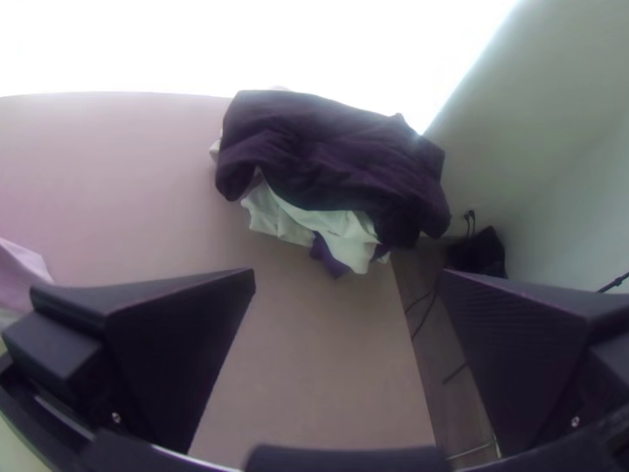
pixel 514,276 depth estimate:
142 cm
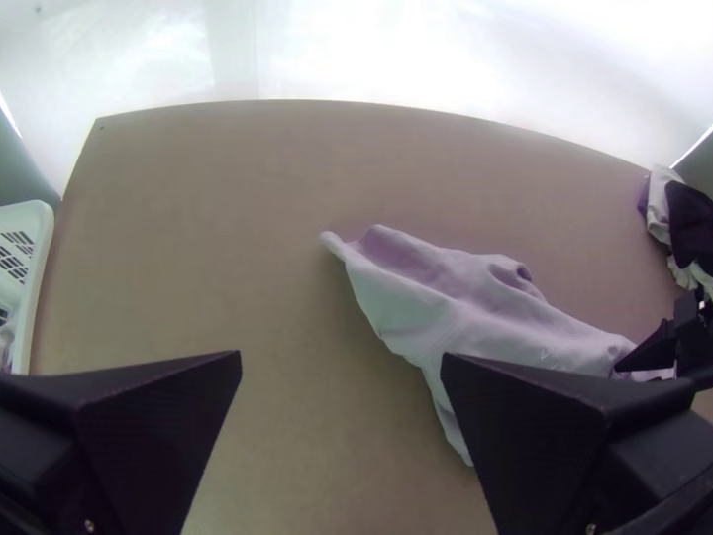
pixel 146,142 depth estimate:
37 cm
